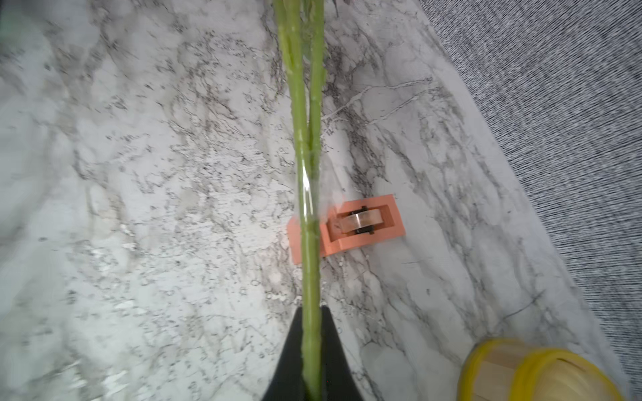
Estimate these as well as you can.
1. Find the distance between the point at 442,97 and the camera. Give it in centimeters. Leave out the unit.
44.1
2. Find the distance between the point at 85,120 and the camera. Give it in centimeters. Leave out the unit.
24.4
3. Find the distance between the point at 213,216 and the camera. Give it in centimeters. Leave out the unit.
24.7
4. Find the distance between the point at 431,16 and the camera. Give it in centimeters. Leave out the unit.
54.6
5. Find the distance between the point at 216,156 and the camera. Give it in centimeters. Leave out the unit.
27.2
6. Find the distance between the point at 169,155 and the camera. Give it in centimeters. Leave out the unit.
25.6
